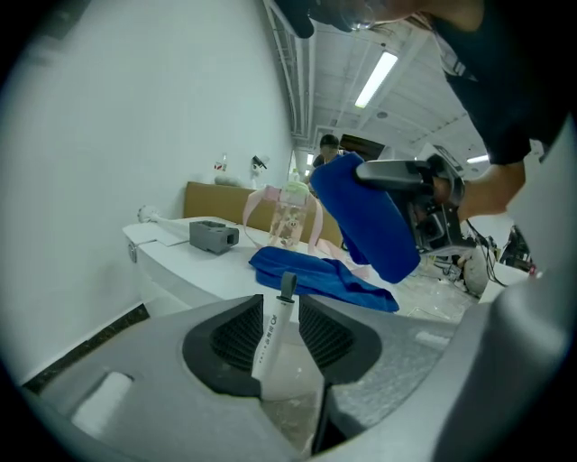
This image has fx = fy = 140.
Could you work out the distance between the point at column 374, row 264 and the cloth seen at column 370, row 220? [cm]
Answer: 5.4
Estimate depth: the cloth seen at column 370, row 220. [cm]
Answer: 13.9
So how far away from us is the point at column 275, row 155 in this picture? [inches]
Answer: 90.0
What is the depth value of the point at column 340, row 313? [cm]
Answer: 7.2
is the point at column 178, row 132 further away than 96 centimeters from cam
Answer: No
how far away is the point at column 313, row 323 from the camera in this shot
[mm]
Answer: 86
